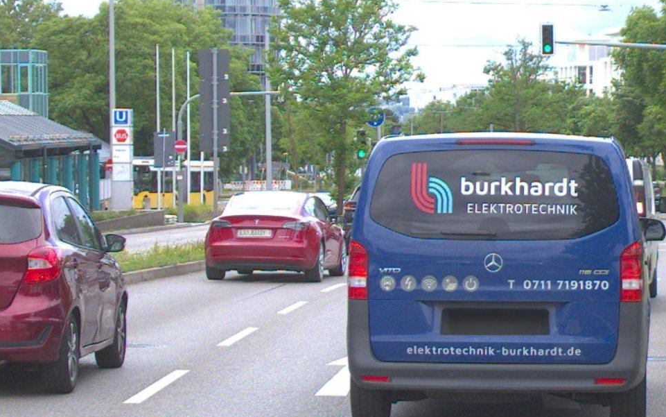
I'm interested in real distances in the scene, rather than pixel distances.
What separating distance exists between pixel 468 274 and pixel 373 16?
5153cm

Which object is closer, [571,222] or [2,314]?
[571,222]

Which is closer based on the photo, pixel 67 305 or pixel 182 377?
pixel 67 305

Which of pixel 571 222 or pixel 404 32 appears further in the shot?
pixel 404 32

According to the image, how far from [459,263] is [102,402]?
159 inches

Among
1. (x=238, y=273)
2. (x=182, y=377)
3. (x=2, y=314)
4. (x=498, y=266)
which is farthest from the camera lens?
(x=238, y=273)

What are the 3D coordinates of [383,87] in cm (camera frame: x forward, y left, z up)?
(6351, -135, 320)

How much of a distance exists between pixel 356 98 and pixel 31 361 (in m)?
48.1

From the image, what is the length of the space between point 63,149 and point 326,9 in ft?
56.9

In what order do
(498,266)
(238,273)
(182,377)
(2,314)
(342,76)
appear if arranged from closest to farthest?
(498,266)
(2,314)
(182,377)
(238,273)
(342,76)

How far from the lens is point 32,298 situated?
16266mm

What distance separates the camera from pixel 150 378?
1900 cm

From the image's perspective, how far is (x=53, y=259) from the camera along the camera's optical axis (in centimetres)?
1642

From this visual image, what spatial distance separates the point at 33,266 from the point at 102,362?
4.08 meters

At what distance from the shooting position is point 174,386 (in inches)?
721

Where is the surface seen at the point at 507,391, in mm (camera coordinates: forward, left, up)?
(13821, -1019, -1059)

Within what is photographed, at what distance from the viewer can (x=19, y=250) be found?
16420mm

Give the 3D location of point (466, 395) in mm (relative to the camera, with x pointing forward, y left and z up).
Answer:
(13867, -780, -1084)

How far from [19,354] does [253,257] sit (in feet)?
67.7

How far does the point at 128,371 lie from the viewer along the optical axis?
19.1m

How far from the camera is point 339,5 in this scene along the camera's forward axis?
65547mm

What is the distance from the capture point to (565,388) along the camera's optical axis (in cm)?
1379

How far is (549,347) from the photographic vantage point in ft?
45.5
